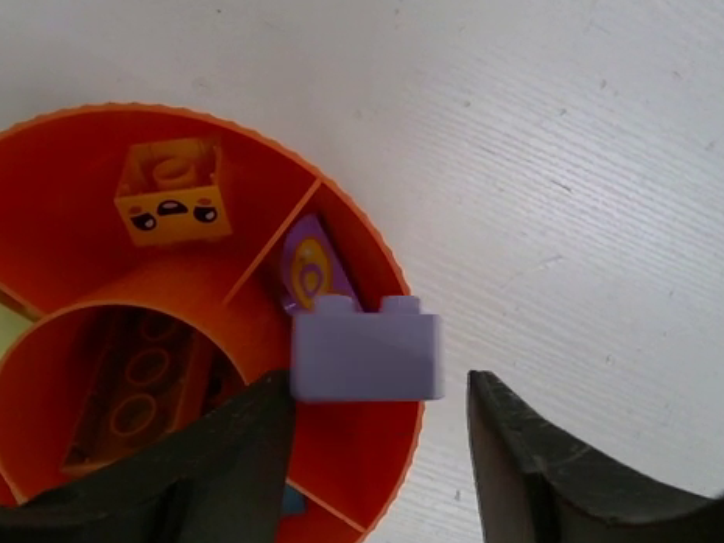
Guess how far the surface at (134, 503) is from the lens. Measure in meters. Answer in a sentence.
It's 0.071 m away.
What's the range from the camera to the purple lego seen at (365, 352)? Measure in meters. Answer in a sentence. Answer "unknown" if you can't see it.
I'd estimate 0.128 m.
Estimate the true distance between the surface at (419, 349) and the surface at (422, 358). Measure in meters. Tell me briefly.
Straight line: 0.002 m.
